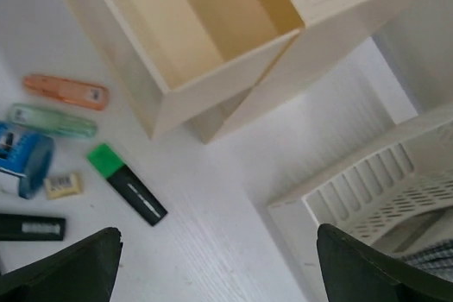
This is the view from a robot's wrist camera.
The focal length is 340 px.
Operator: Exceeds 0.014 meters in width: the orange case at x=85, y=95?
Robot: yes
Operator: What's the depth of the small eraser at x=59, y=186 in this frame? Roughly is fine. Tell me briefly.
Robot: About 0.35 meters.
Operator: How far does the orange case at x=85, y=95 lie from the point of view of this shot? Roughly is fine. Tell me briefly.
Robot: 0.37 meters, roughly.
